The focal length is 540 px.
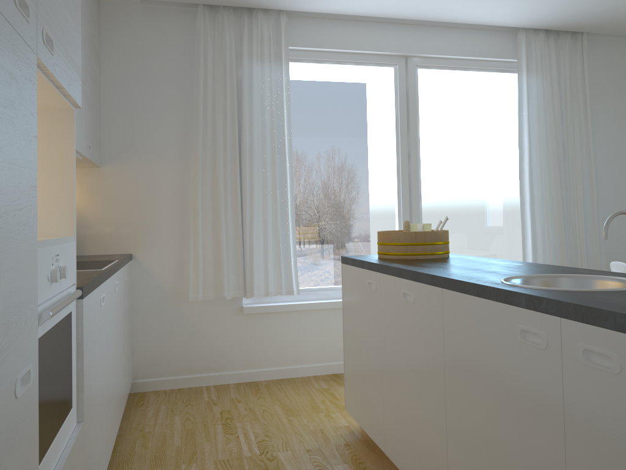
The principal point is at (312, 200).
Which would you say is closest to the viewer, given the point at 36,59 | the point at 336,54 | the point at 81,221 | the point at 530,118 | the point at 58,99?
the point at 36,59

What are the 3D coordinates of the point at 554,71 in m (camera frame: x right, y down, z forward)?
(2.04, -1.08, 4.55)

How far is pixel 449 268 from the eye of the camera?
2.17 metres

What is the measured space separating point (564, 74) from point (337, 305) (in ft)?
9.00

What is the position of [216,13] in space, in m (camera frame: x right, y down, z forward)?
(-0.70, -1.36, 3.91)

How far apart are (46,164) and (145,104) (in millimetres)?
2127

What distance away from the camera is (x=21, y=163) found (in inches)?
43.8

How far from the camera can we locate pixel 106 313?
237 centimetres

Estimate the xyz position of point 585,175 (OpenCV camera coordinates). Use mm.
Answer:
(2316, -217, 4601)

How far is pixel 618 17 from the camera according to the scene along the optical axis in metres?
4.29

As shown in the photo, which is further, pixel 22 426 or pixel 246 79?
pixel 246 79

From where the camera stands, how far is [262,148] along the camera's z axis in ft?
12.9

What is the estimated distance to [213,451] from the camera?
273cm

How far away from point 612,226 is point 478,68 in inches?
71.6

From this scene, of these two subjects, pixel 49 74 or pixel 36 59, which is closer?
pixel 36 59

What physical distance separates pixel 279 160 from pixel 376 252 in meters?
1.07

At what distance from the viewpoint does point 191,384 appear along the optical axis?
12.5 feet

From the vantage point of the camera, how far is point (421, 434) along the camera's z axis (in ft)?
6.76

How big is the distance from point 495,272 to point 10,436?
1589 millimetres

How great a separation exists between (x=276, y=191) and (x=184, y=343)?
1257 millimetres

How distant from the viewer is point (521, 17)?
4238 millimetres

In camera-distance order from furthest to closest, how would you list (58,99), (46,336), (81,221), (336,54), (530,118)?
(530,118)
(336,54)
(81,221)
(58,99)
(46,336)

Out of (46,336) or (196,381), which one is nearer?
(46,336)
